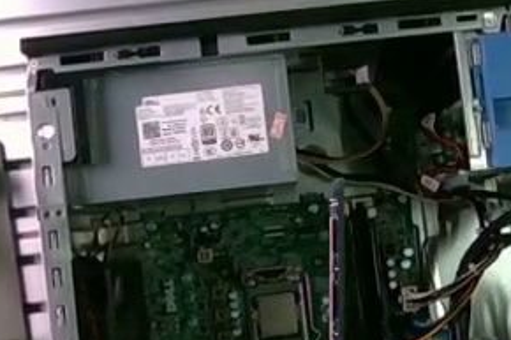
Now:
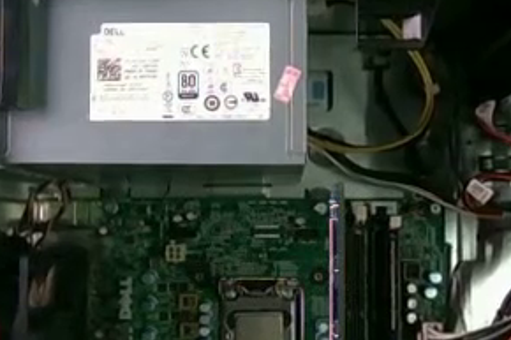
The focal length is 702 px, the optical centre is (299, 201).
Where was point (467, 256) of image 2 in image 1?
[432, 232]
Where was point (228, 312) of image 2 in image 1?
[250, 297]
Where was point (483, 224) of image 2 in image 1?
[442, 207]
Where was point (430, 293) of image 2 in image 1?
[406, 264]
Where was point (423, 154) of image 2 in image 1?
[388, 156]
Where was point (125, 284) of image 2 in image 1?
[168, 284]
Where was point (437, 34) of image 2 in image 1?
[385, 67]
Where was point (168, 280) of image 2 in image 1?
[201, 278]
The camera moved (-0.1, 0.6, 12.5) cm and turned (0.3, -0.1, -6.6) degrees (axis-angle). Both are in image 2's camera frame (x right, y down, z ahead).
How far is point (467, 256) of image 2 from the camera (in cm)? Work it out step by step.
Match in image 1: (432, 232)
Lens distortion: small
Without the rotation = (432, 232) rotated by (-0.3, 0.1, 6.6) degrees = (429, 251)
Disparity in x = 429 − 467 = -38 px
Pixels from centre = 429 − 299 = 130 px
Depth = (focal length × move right − pixels from centre × move ahead) ÷ disparity = (702 × (-0.1) − 130 × 12.5) ÷ (-38) = (-70.2 − 1625) ÷ (-38) = -1695.2 ÷ (-38) = 44.6 cm
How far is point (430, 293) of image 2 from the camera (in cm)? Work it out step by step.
Match in image 1: (406, 264)
Lens distortion: small
Without the rotation = (406, 264) rotated by (-0.3, 0.1, 6.6) degrees = (399, 280)
Disparity in x = 399 − 430 = -31 px
Pixels from centre = 399 − 299 = 100 px
Depth = (focal length × move right − pixels from centre × move ahead) ÷ disparity = (702 × (-0.1) − 100 × 12.5) ÷ (-31) = (-70.2 − 1250) ÷ (-31) = -1320.2 ÷ (-31) = 42.6 cm
